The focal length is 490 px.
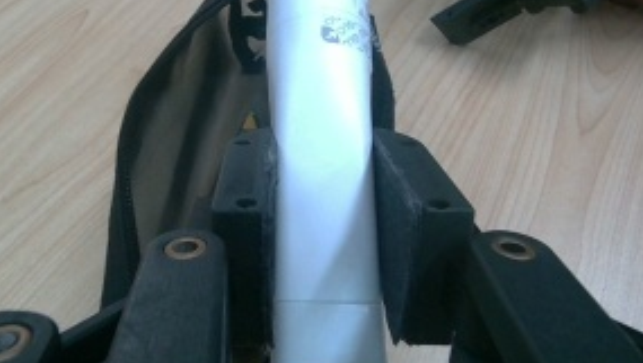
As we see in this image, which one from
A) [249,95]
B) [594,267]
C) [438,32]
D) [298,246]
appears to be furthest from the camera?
[438,32]

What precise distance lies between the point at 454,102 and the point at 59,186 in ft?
0.655

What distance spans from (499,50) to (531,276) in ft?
0.773

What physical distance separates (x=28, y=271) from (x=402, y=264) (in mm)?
182

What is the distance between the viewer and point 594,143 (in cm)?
24.7

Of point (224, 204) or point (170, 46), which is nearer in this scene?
point (224, 204)

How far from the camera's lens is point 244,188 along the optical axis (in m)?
0.082

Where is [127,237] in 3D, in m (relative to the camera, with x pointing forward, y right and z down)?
(0.127, -0.052, 0.015)

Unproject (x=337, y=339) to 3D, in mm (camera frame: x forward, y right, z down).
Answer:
(89, 3, 28)

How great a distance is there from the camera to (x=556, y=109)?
0.257 m

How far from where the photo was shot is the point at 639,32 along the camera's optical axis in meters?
0.289

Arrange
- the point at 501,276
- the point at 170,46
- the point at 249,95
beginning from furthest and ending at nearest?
1. the point at 249,95
2. the point at 170,46
3. the point at 501,276

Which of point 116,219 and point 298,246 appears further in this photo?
point 116,219

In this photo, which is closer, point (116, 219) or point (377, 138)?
point (377, 138)

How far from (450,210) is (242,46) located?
0.197 meters

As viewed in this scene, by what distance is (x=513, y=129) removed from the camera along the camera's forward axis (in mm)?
249

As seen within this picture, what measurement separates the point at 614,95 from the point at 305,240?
23.6cm

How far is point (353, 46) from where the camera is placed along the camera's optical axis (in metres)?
0.111

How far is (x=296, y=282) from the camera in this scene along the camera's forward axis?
0.298ft

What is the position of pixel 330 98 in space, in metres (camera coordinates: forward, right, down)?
(0.102, 0.002, -0.018)

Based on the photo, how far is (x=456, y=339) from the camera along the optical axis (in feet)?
0.266

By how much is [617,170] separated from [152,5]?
267 millimetres

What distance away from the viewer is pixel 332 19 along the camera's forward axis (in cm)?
11.2
